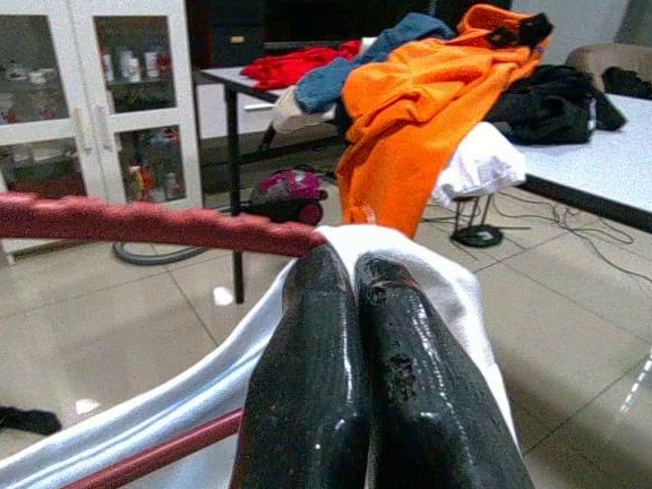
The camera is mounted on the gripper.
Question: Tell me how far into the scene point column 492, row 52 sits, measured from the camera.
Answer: Point column 492, row 52 sits about 664 millimeters away.

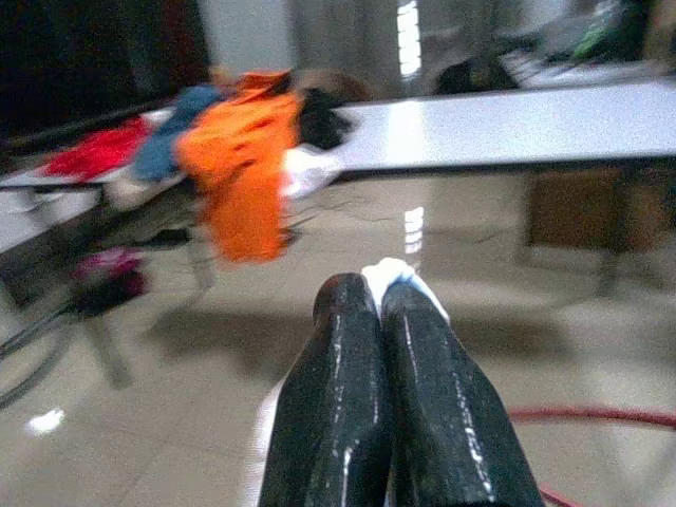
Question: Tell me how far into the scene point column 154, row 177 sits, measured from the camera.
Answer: Point column 154, row 177 sits about 851 millimeters away.

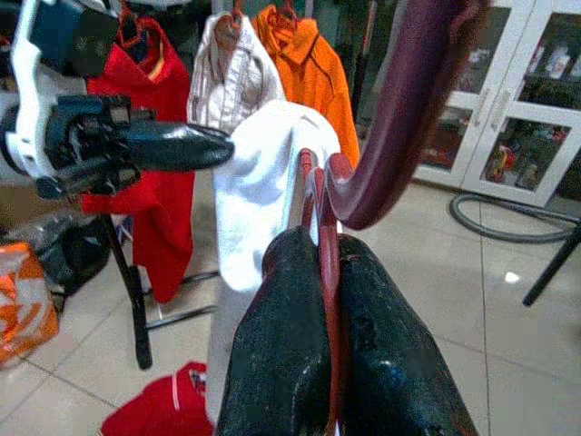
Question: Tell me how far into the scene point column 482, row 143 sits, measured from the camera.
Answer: Point column 482, row 143 sits about 1480 millimeters away.

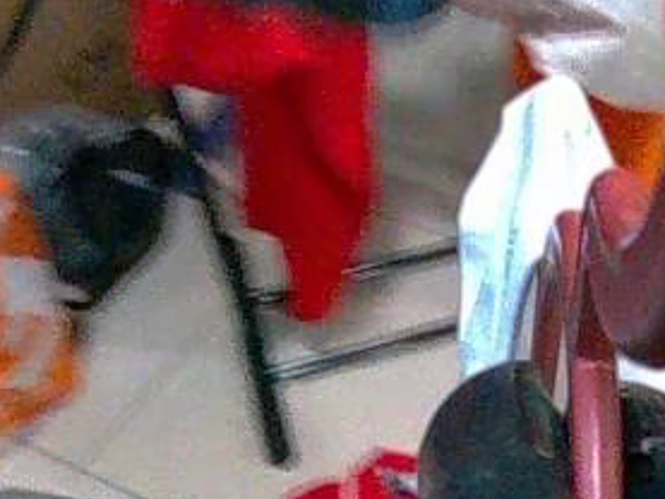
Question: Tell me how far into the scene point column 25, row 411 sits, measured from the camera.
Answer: Point column 25, row 411 sits about 1276 millimeters away.

